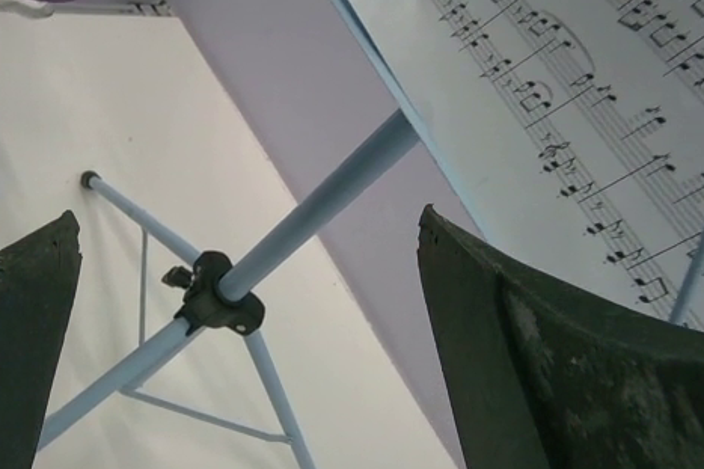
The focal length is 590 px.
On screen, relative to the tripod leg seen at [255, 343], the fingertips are higher.
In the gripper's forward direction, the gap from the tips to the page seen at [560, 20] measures 67 millimeters.
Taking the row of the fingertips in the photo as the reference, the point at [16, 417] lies below it.
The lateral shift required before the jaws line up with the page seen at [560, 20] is 96 millimeters right.
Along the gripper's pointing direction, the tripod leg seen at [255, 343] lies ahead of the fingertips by 86 millimeters.
